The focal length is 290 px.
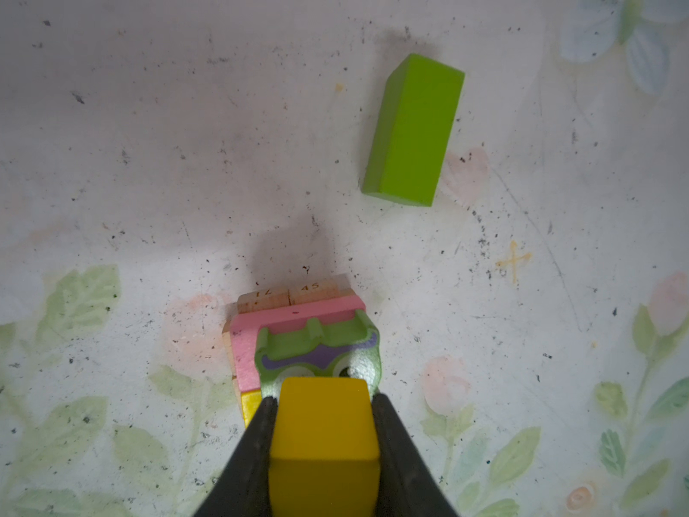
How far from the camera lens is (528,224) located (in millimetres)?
196

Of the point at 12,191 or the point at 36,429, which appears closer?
the point at 12,191

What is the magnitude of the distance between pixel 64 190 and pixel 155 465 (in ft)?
0.50

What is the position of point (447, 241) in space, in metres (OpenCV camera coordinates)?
(0.063, -0.011, 0.185)

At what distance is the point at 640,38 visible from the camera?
0.622ft

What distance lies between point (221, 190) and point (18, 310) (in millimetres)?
117

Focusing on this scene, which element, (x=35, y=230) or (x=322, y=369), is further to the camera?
(x=35, y=230)

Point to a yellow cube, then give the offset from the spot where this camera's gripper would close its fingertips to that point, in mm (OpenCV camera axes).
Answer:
[324, 425], offset (2, -6, -16)

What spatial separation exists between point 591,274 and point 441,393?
0.13 metres

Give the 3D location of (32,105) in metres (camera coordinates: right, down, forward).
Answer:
(-0.145, -0.067, 0.124)

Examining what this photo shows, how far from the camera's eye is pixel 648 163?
20.9 cm

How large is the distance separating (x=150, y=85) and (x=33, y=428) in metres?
0.18

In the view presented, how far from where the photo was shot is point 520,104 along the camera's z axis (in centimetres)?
17.9

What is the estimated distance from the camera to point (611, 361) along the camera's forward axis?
0.23 meters

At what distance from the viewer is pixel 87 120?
0.13 metres

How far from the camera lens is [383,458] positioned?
7.5 cm

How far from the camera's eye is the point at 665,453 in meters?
0.27

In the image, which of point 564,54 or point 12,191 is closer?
point 12,191
